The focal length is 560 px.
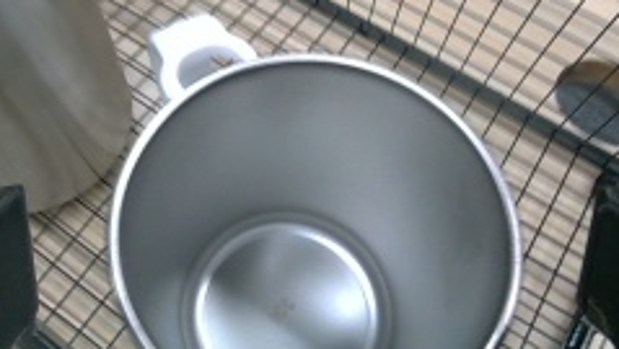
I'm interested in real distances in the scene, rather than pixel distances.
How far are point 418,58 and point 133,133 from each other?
14.1 centimetres

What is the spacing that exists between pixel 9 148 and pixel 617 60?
284 mm

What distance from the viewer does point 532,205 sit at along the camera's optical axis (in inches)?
10.00

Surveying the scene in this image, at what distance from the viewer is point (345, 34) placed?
0.941 feet

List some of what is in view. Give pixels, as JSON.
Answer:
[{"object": "cup", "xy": [317, 244]}]

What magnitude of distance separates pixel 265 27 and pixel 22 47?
15.2 cm

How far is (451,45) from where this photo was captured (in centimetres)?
29.0

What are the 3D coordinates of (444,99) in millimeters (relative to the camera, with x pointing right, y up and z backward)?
(63, 36, -273)

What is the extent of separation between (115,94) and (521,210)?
177 millimetres

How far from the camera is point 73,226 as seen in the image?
0.23 m

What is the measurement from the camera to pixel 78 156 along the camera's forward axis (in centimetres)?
20.3

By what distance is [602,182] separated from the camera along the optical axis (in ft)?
0.84

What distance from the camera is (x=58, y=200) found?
213 mm

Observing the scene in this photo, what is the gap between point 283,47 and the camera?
280mm

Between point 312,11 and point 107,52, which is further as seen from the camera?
point 312,11

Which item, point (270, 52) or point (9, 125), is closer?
point (9, 125)

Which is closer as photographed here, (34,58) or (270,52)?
(34,58)

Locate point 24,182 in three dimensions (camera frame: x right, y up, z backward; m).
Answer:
(-0.102, -0.003, -0.191)
